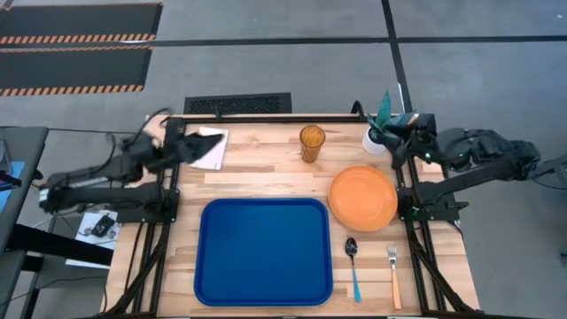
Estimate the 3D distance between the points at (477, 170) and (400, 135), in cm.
28.3
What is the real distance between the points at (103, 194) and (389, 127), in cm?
84.1
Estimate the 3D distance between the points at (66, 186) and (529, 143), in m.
1.163
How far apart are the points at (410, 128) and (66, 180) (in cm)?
88.4
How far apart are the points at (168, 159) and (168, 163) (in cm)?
1.3
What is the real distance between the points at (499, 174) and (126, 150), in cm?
97.9
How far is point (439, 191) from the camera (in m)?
0.876
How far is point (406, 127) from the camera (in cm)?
73.2
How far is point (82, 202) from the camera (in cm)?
81.0
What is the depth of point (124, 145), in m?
0.647
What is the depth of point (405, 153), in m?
0.653
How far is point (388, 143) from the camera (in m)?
0.716
